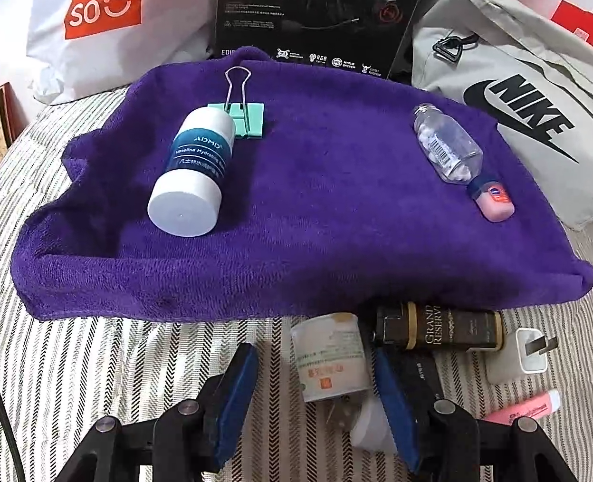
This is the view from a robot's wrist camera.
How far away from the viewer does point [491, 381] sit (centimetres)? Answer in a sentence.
Seen from the camera, point [491, 381] lies at a depth of 12.3 centimetres.
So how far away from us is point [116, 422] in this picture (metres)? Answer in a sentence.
Point [116, 422] appears at a camera distance of 0.061 metres.
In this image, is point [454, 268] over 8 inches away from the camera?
No
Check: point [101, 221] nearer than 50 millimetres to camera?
No
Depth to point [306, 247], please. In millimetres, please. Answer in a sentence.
From the viewpoint of this photo, point [306, 247] is 152 millimetres away.
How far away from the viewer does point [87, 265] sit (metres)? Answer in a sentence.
The estimated depth of point [87, 265] from the camera is 0.095 metres.
